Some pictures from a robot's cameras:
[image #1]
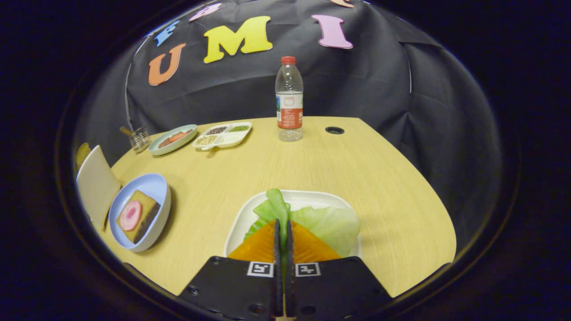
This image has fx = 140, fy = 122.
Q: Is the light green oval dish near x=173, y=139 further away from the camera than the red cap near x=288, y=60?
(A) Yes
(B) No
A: (A) Yes
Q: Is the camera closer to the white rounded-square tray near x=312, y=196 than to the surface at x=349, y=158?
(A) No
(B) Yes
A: (B) Yes
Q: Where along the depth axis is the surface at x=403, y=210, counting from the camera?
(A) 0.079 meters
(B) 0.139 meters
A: (B) 0.139 meters
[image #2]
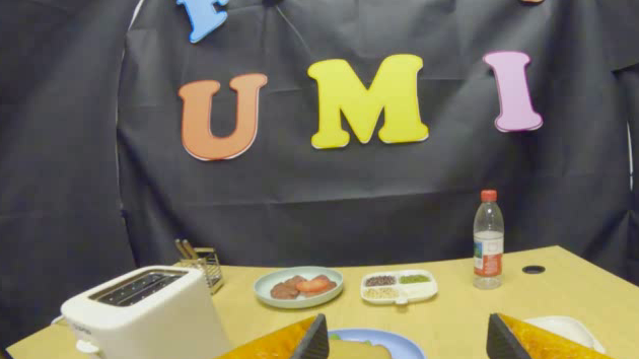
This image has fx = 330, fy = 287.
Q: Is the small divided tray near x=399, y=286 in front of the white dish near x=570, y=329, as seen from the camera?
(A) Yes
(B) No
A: (B) No
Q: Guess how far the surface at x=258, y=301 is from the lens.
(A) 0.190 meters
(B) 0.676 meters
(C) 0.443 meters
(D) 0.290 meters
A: (B) 0.676 meters
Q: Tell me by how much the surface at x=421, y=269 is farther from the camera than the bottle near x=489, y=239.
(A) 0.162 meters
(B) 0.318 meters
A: (A) 0.162 meters
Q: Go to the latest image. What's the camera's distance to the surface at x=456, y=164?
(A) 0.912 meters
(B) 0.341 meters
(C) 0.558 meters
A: (A) 0.912 meters
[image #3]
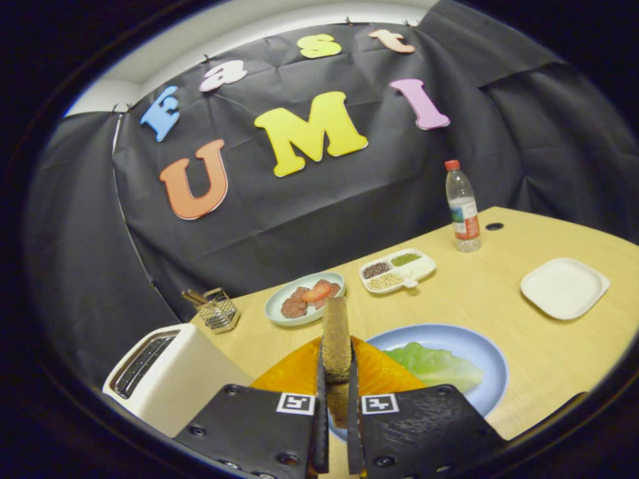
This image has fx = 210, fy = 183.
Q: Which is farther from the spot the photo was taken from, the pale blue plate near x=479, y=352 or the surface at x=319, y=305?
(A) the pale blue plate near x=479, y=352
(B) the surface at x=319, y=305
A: (B) the surface at x=319, y=305
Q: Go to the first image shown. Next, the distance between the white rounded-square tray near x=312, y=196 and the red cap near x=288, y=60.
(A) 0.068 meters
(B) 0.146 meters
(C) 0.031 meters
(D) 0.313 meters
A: (D) 0.313 meters
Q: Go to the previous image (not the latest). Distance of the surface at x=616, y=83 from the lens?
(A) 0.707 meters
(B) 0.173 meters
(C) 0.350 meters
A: (A) 0.707 meters
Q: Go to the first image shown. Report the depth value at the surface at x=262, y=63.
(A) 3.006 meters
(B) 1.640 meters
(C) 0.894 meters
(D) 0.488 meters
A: (D) 0.488 meters
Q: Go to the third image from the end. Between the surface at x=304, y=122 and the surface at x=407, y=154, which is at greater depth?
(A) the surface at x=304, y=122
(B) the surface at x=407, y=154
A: (B) the surface at x=407, y=154
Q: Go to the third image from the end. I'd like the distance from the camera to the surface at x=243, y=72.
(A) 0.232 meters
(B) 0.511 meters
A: (B) 0.511 meters
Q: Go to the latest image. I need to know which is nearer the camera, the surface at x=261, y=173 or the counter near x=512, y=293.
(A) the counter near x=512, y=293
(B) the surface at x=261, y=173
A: (A) the counter near x=512, y=293
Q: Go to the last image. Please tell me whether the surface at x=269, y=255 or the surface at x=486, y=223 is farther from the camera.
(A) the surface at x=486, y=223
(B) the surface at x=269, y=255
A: (B) the surface at x=269, y=255
